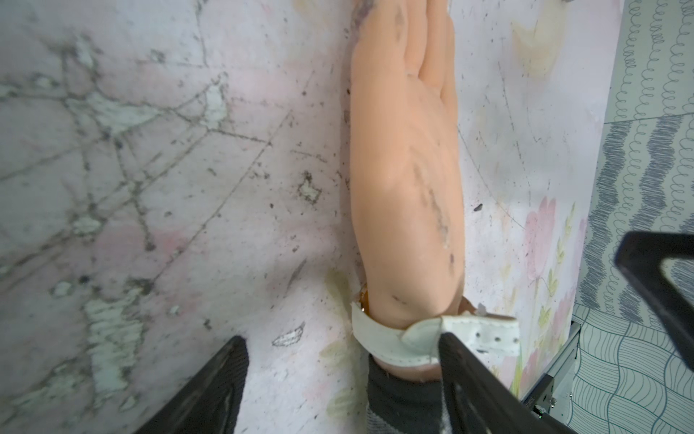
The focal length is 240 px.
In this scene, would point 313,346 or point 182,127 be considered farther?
point 313,346

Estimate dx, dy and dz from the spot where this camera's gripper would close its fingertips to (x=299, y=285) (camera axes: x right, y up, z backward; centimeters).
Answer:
(-1.9, 2.0, -1.3)

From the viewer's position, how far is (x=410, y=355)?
0.306 feet

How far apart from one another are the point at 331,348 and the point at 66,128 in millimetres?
124

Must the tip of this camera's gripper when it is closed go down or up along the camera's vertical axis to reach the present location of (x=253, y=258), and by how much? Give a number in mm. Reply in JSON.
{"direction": "up", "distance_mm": 33}

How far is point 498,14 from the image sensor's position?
0.176 metres

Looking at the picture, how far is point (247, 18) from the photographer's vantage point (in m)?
0.083

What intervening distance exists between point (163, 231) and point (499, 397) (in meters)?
0.107

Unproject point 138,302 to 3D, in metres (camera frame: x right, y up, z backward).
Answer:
(-0.064, -0.027, -0.076)

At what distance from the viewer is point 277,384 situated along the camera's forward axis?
0.108 m

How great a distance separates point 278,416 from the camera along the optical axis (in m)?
0.111

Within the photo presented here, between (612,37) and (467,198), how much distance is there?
0.449 metres

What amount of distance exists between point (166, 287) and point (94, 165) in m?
0.039

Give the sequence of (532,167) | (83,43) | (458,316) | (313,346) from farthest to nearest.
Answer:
(532,167) > (313,346) > (458,316) > (83,43)

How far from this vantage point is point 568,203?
0.342 meters

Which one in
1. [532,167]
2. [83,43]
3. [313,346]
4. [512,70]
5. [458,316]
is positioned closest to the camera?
[83,43]

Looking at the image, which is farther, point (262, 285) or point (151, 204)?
point (262, 285)

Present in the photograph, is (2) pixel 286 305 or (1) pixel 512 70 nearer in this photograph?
(2) pixel 286 305

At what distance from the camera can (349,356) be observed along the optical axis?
0.432ft

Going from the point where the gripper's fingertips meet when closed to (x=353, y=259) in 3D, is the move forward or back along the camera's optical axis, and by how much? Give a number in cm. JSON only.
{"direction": "forward", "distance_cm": 3.0}

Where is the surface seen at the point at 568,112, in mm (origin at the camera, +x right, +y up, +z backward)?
(276, 113, -296)

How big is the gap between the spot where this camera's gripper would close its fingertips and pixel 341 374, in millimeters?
47

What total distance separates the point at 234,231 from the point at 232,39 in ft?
0.202

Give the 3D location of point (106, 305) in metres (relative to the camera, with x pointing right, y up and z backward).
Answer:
(-0.069, -0.026, -0.071)

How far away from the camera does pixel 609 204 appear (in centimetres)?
46.4

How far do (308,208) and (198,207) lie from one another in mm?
41

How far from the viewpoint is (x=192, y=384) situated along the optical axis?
0.227ft
